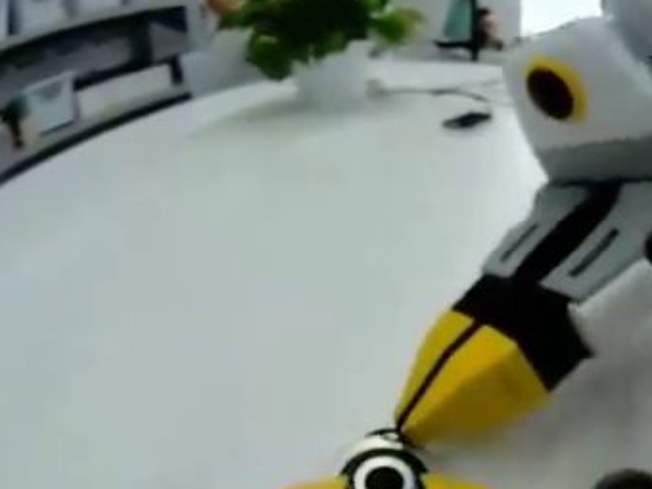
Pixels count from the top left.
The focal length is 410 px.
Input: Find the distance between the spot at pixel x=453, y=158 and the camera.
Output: Close to 17.2 inches.
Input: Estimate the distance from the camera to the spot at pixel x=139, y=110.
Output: I'd estimate 93.7 inches.
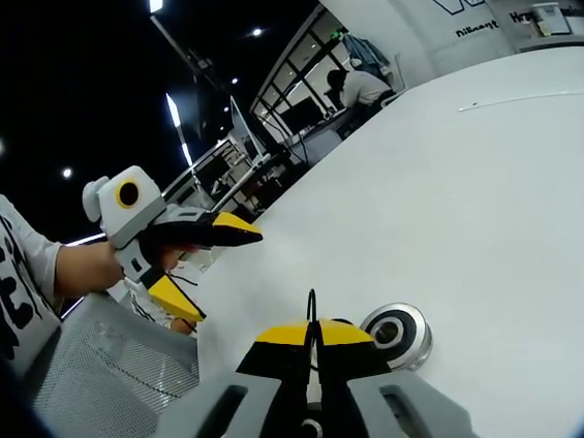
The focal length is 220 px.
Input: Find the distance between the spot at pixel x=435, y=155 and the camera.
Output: Close to 9.3 inches.
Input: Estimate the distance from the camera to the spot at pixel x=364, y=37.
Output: I'd estimate 66.1 inches.
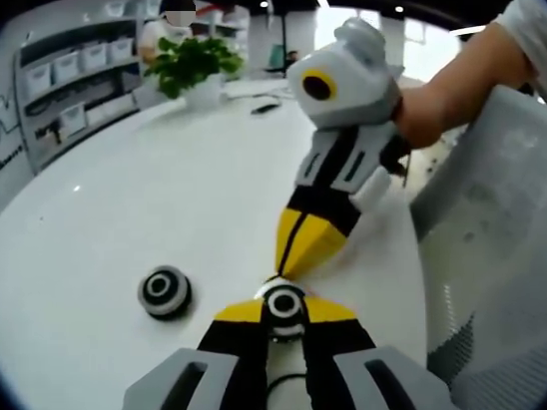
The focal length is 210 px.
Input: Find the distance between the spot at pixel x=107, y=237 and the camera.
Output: Close to 7.8 inches.
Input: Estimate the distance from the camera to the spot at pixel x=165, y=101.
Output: I'd estimate 43.7 inches.
